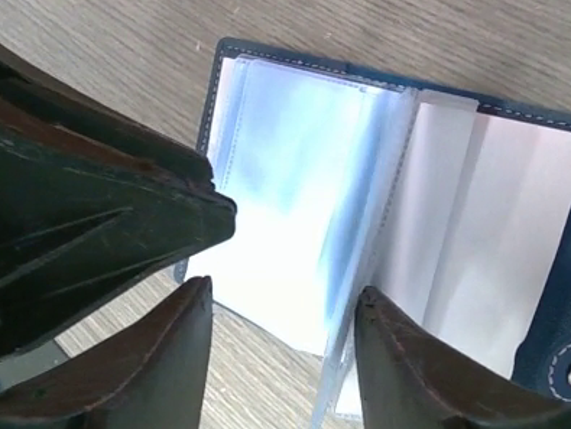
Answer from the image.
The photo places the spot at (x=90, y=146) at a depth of 5.6 in.
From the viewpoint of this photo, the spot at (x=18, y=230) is 5.5 in away.
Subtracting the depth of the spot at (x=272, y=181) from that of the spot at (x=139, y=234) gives -1.8 in.
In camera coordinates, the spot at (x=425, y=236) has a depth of 6.9 in.
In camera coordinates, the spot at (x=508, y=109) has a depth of 6.6 in.
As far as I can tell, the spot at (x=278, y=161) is 8.0 in from the camera.
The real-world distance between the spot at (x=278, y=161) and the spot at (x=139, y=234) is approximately 2.5 in.
